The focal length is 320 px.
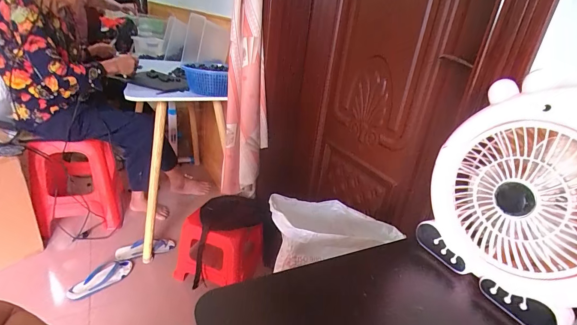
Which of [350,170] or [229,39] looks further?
[229,39]

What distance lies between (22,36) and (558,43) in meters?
1.54

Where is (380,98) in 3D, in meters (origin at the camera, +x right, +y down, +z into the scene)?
(0.273, -0.188, 0.951)

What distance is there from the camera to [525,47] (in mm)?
472

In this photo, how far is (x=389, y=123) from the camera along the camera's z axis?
3.034ft

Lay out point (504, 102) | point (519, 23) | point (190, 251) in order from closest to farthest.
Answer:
point (504, 102)
point (519, 23)
point (190, 251)

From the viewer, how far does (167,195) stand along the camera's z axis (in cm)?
183.3

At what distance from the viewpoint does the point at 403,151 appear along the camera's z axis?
0.94m

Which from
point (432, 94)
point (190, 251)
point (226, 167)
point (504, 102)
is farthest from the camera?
point (226, 167)

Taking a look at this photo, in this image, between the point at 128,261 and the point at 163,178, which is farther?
the point at 163,178

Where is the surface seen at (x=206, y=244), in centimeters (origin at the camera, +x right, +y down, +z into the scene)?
(-32.1, 32.1, 125.8)

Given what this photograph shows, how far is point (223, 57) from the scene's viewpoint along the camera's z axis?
4.789 feet

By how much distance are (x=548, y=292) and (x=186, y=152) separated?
9.108 feet

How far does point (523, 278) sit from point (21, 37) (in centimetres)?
157.9

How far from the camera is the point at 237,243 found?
47.56 inches

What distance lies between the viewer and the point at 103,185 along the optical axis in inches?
63.05

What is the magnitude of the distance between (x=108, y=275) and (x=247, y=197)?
64.5cm

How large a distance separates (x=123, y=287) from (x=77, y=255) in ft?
0.94

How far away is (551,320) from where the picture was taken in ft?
1.17

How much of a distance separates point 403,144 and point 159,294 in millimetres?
1182

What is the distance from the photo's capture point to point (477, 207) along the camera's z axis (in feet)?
1.41

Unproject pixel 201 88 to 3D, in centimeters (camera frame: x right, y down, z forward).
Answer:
(-38.8, -32.9, 143.1)

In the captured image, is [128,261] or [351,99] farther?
[128,261]
